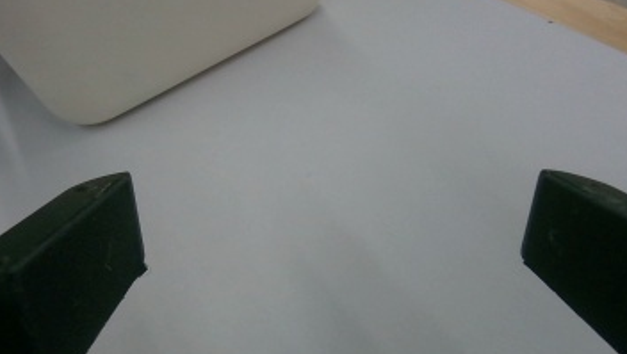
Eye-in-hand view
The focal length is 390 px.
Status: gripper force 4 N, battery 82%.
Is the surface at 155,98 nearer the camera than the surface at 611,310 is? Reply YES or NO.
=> NO
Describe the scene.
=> Two dark gripper fingers are held apart over a mostly empty, pale grey-white surface. Part of a cream-coloured object with a rounded corner is at the upper left, and a light brown strip that looks like wood crosses the top right corner.
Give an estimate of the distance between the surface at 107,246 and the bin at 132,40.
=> 21.5 cm
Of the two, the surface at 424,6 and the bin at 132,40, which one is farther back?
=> the surface at 424,6
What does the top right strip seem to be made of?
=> It seems to be made of light-coloured wood.
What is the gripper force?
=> The gripper force is 4 N.
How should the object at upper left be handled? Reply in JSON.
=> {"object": "cream object with a rounded corner", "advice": "Move back to see all of it before choosing a grip, then approach slowly and hold it gently."}
